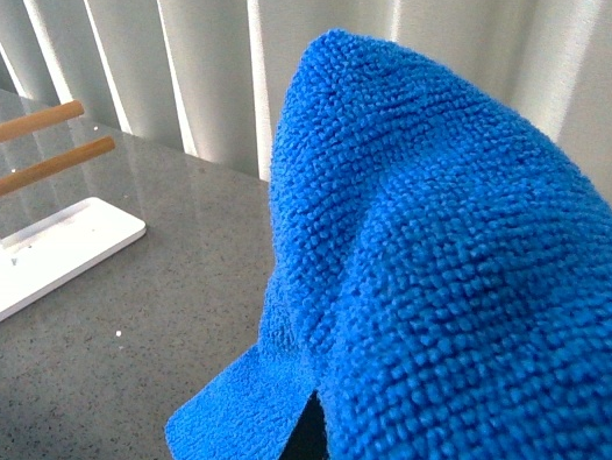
**the depth at point (61, 407)?**
34.0 centimeters

**Find the towel and give the pixel.**
(445, 295)

